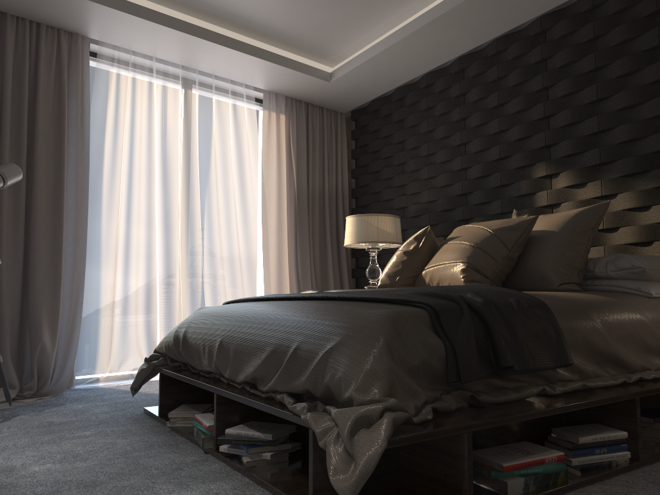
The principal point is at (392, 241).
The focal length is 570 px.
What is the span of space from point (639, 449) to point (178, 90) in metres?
4.14

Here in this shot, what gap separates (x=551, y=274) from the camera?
2.78 m

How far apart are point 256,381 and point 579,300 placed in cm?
133

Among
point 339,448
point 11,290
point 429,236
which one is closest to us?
point 339,448

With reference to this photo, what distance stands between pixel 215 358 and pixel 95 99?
9.12ft

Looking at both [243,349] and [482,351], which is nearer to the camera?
[482,351]

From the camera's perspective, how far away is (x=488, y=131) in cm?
422

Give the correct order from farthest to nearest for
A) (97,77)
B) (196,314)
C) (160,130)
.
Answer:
(160,130) > (97,77) > (196,314)

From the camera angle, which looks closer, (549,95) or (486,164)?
(549,95)

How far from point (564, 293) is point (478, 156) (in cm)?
200

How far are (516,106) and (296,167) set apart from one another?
2.22 m

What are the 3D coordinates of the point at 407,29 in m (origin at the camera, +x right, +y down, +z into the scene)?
(0.11, -1.55, 4.12)

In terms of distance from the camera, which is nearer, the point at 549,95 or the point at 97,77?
the point at 549,95

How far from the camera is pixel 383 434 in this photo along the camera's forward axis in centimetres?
134

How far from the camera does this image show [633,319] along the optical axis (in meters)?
2.36

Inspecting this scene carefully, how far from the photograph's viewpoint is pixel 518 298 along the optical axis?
208 cm

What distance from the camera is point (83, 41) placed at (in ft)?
13.5

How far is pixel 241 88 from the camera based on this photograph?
198 inches

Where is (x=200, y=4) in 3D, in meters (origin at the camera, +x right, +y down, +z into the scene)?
(-1.36, -1.68, 4.02)

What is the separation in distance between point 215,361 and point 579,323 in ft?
4.71

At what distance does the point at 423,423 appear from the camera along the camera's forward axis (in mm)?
1533

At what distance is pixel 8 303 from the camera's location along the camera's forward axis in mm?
3516

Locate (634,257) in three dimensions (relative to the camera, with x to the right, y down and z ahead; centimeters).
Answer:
(120, 8, 280)
